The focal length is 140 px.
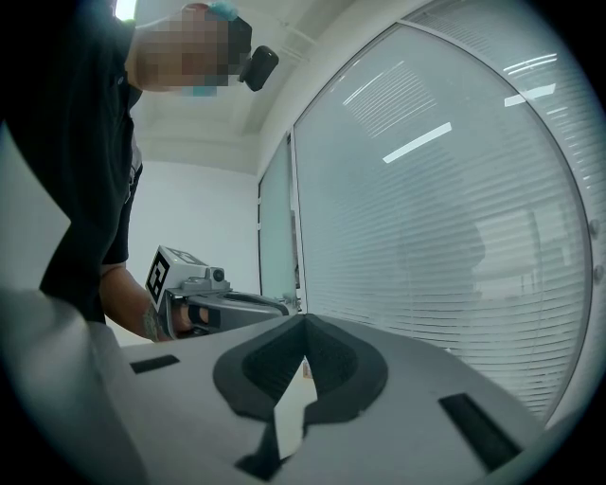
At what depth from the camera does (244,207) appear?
5.384ft

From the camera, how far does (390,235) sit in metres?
0.430

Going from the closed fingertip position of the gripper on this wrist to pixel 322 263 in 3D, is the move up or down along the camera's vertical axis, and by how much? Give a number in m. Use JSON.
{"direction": "down", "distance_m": 0.051}

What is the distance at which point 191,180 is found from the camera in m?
1.359

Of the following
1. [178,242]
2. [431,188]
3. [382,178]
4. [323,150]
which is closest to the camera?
[431,188]

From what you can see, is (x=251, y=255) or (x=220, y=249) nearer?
(x=220, y=249)

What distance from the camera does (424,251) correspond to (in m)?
0.339

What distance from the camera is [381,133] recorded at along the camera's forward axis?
0.433m

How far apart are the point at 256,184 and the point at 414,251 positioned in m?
1.895

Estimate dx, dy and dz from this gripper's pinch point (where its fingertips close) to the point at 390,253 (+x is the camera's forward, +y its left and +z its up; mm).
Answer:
(322, -286, 18)

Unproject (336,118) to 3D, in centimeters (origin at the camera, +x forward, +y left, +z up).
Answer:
(62.7, -17.0, 67.6)

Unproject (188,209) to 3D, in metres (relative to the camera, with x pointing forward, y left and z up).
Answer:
(1.306, 1.288, 0.366)

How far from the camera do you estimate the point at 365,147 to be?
496 millimetres

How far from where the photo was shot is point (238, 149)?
1.728 meters

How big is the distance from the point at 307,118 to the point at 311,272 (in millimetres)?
1089

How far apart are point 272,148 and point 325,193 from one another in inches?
42.96

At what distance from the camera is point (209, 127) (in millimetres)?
1549

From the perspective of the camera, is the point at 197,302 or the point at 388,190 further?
the point at 388,190

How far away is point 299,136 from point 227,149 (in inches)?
53.81

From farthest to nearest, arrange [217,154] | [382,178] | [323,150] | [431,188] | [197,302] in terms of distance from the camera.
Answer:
[217,154] > [323,150] > [382,178] > [431,188] > [197,302]

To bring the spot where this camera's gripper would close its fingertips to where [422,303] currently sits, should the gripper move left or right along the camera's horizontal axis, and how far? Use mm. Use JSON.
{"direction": "right", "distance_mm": 349}

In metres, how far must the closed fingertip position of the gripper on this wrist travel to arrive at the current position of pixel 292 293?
0.781

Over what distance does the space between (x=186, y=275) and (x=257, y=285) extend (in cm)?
151.7

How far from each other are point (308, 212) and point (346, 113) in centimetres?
57.9

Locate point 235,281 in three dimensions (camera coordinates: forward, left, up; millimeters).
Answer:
(1427, 756, -421)

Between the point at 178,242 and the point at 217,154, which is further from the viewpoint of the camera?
the point at 217,154

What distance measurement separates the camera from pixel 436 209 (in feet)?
1.023
